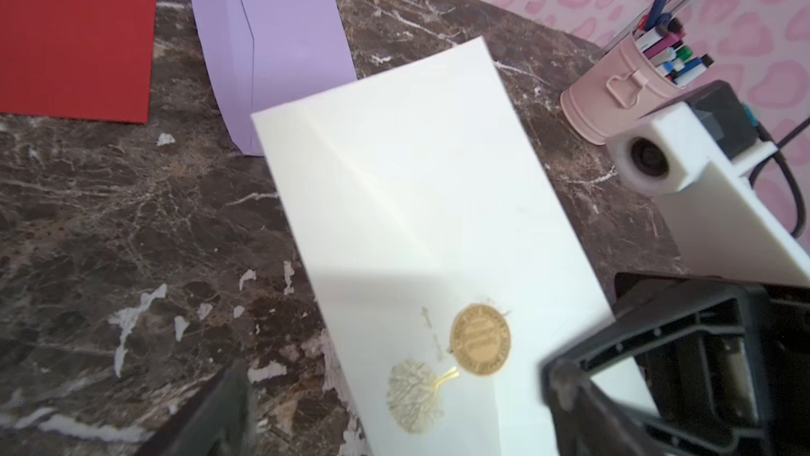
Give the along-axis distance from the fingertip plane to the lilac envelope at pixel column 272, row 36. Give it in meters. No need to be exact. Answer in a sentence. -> In the pointing direction, the distance still to close between the jaws and the lilac envelope at pixel column 272, row 36 is 0.27 m.
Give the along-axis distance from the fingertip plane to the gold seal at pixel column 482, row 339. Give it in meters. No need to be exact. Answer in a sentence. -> In the pointing direction, the distance still to close between the jaws and the gold seal at pixel column 482, row 339 is 0.04 m.
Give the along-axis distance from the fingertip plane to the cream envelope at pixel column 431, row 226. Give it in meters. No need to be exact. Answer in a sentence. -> In the pointing direction, the distance still to close between the jaws and the cream envelope at pixel column 431, row 226 is 0.06 m.
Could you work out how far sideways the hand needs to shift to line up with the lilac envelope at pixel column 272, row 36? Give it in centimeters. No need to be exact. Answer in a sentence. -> The side offset from the fingertips to the lilac envelope at pixel column 272, row 36 works out to 11 cm to the left.
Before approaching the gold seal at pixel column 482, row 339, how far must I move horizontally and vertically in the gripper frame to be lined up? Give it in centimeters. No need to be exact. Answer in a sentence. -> The alignment correction needed for the gold seal at pixel column 482, row 339 in the gripper's own frame is 3 cm to the right and 3 cm down.
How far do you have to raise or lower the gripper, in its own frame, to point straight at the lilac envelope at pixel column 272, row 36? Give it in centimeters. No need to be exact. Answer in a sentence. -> The TCP, moving up or down in gripper coordinates to center on the lilac envelope at pixel column 272, row 36, needs to go 4 cm up.
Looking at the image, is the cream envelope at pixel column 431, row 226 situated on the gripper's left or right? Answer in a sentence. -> The side of the gripper that the cream envelope at pixel column 431, row 226 is on is the right.
